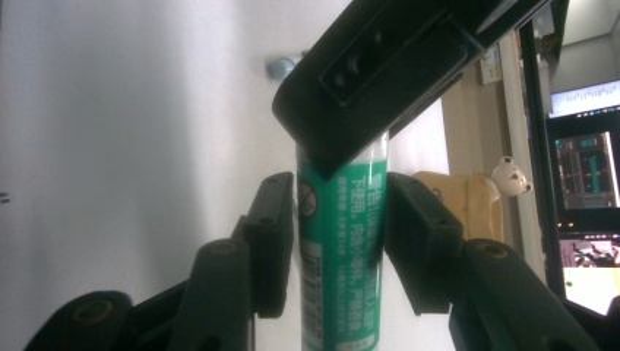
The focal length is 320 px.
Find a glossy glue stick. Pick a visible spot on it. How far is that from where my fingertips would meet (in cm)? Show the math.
Where the fingertips would meet: pixel (334, 194), depth ≈ 11.2 cm
Glossy glue stick: pixel (341, 201), depth ≈ 7.6 cm
Forward = object depth - fingertip depth = 7.6 - 11.2 = -3.6 cm
Right of the fingertips ≈ -0.1 cm
Down from the fingertips ≈ 0.0 cm
Distance = √(forward² + right² + down²) = √((-3.6)² + (-0.1)² + 0.0²) = 3.6 cm
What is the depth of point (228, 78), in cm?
14.8
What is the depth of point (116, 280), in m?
0.10
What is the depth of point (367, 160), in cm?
7.5
